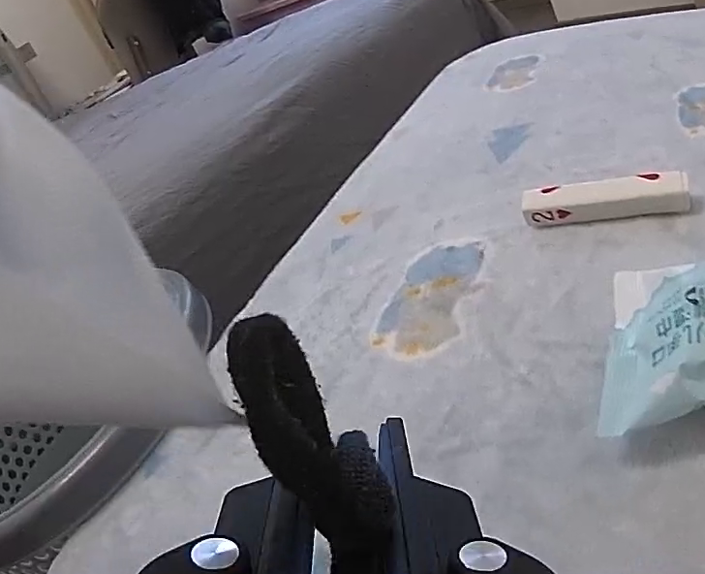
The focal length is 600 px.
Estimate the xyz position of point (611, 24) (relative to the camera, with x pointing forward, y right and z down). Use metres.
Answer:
(0.524, 0.263, -0.268)

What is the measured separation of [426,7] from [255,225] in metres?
0.581

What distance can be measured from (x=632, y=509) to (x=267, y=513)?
0.431 ft

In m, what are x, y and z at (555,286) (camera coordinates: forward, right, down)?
(0.264, 0.093, -0.001)

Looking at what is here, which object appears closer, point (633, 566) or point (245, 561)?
point (245, 561)

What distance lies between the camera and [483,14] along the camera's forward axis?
1104 mm

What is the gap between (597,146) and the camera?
348mm

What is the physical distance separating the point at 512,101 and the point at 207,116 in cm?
45.3

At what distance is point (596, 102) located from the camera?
397 millimetres

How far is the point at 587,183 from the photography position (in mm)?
291

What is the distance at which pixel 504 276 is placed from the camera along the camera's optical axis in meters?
0.286

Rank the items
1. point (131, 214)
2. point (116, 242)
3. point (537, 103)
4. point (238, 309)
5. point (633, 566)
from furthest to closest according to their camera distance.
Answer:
point (238, 309) → point (131, 214) → point (537, 103) → point (633, 566) → point (116, 242)

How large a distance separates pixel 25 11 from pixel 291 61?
2.444 metres

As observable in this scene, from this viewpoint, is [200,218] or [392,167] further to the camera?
[200,218]

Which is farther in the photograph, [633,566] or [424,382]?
[424,382]

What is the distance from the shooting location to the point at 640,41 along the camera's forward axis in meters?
0.459

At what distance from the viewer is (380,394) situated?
25.8 centimetres

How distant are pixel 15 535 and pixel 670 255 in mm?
347

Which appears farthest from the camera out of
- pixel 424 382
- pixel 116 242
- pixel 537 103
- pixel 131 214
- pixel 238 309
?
pixel 238 309

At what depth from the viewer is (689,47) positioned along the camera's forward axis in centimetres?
41.4

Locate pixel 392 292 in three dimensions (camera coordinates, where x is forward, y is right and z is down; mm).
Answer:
(315, 21, 3)

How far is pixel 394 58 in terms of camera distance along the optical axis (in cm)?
90.4

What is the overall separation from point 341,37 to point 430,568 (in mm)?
908
